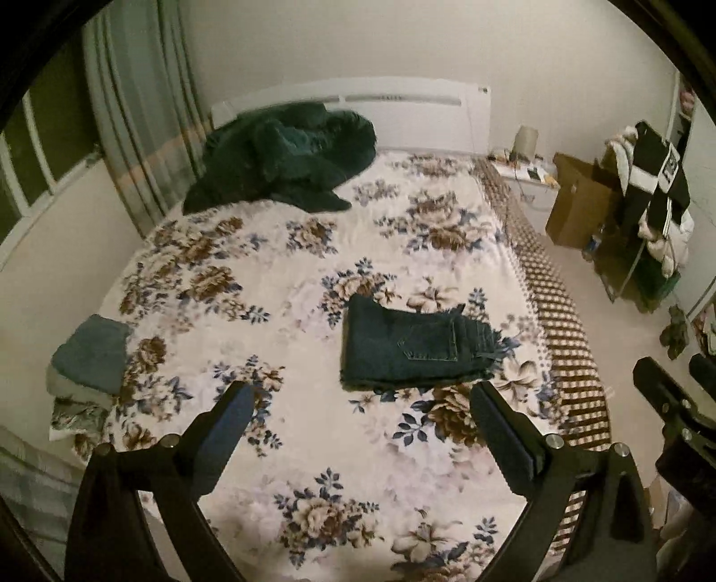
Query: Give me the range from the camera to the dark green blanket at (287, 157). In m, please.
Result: 0.961
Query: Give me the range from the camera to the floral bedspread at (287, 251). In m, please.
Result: 0.832
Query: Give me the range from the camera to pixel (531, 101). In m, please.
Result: 1.091
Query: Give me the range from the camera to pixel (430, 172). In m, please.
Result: 1.172
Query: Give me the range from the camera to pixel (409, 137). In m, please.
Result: 1.392
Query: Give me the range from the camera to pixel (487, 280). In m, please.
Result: 0.709
